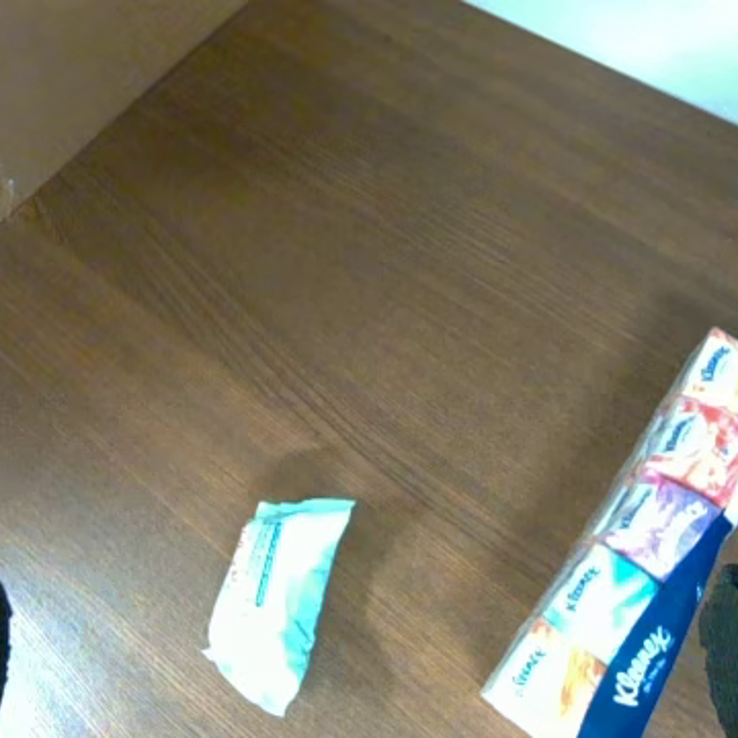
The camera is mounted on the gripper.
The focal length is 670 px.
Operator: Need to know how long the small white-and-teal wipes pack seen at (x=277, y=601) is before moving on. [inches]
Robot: 4.4in.
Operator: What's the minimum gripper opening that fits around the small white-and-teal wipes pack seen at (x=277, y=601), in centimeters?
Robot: 6.0cm.
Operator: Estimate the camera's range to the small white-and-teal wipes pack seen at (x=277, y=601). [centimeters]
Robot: 38.7cm.
